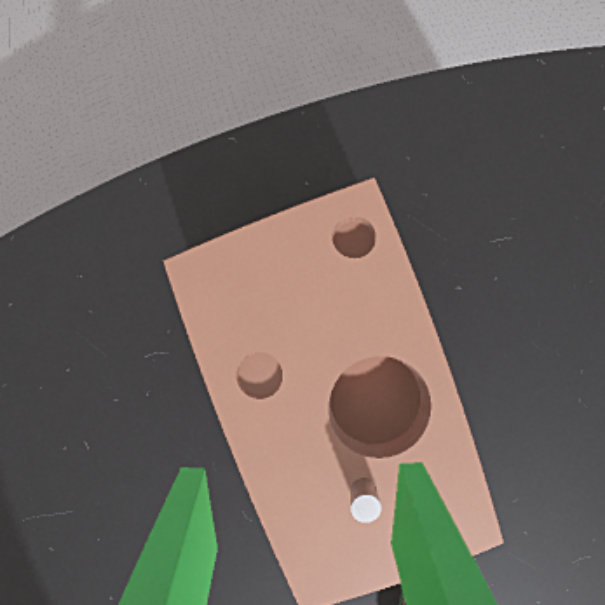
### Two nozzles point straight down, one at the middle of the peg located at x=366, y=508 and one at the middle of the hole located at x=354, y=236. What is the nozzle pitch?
~4 inches

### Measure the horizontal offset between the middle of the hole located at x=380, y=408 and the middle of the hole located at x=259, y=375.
~2 inches

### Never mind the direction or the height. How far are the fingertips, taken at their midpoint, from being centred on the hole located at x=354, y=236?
~3 inches

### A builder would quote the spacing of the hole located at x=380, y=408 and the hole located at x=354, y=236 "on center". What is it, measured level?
~3 inches

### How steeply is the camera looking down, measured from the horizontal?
~84 deg

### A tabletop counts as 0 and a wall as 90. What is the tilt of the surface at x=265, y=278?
~0 deg

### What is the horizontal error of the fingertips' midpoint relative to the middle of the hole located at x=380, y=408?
~1 inch

